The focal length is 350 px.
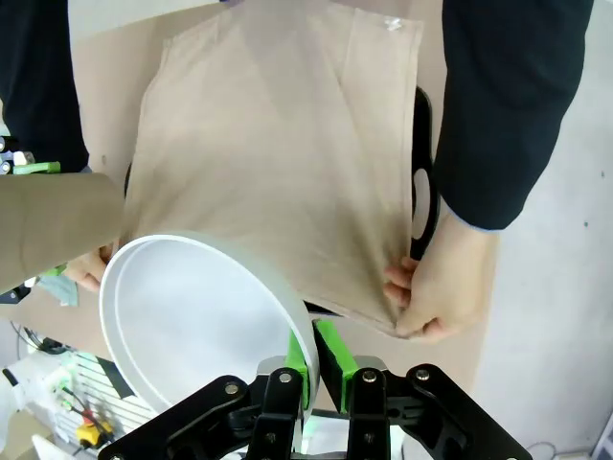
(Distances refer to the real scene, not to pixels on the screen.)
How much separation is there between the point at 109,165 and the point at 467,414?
1.853ft

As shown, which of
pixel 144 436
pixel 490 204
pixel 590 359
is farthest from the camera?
pixel 590 359

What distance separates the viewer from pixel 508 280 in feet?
4.105

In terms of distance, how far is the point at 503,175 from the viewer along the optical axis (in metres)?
0.209

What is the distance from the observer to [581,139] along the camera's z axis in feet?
3.655

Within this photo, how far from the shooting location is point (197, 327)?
0.172 metres

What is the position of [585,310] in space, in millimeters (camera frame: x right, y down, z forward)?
(1231, 328, 1190)

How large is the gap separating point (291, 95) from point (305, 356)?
0.375 meters

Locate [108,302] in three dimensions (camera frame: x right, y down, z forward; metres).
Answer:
(-0.105, 0.034, 0.158)

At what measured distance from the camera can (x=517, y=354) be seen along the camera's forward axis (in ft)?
4.176

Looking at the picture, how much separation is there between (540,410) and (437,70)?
167.3 centimetres

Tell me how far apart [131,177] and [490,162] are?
18.49 inches

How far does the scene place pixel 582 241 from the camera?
116.7 centimetres

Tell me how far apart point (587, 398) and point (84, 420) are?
2.109m

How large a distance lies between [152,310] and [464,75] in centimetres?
23.1

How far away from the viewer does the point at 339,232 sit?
0.412 metres

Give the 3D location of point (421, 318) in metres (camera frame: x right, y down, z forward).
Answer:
(0.103, 0.075, 0.308)

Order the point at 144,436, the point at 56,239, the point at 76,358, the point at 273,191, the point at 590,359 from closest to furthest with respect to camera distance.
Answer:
the point at 144,436 < the point at 56,239 < the point at 273,191 < the point at 76,358 < the point at 590,359

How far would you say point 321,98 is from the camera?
41.3 centimetres

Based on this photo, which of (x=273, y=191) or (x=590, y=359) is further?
(x=590, y=359)

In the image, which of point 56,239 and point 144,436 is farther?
point 56,239

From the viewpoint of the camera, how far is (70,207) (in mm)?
197

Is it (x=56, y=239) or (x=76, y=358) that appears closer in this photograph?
(x=56, y=239)
